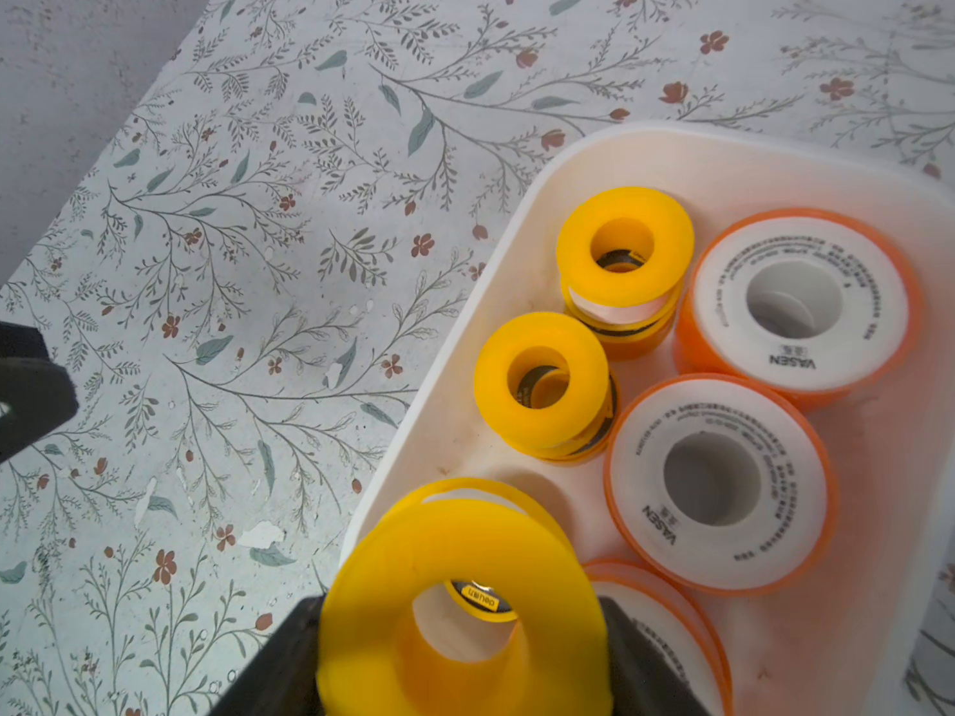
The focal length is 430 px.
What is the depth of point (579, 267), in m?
0.200
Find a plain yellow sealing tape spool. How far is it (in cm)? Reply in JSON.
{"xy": [419, 712], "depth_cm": 8.3}
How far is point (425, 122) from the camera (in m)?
0.324
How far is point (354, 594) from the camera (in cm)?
8.4
